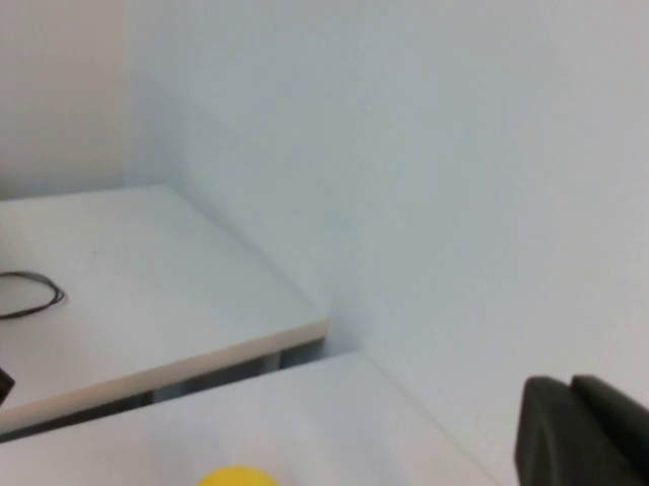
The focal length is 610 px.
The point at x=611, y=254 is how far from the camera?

558mm.

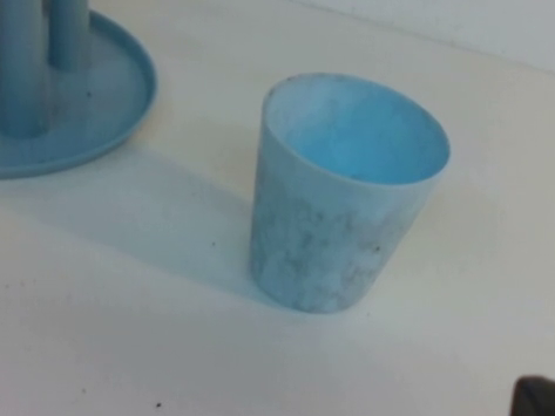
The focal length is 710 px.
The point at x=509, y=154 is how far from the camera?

485mm.

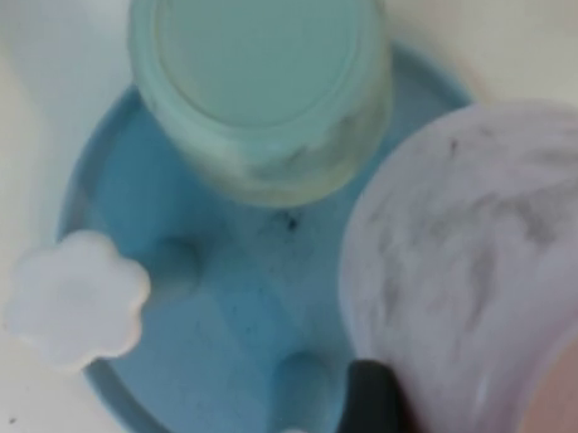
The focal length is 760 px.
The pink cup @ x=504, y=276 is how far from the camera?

97mm.

